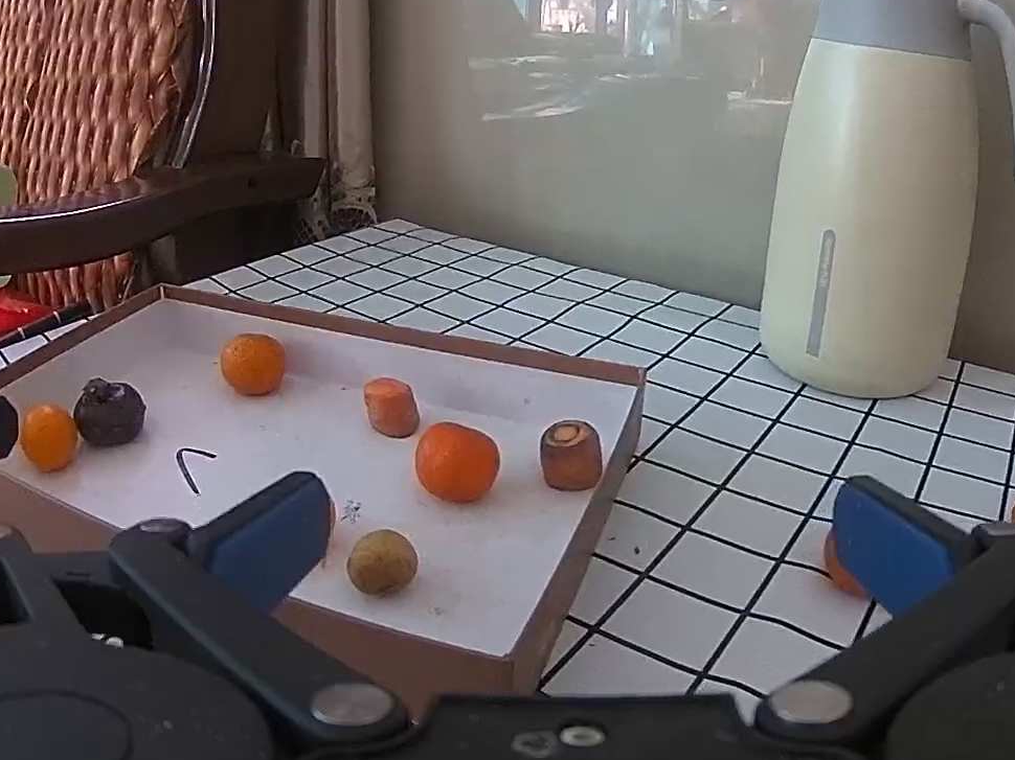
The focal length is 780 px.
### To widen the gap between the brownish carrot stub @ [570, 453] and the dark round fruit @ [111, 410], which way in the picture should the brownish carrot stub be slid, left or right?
right

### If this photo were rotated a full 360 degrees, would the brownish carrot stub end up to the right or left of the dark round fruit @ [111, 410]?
right

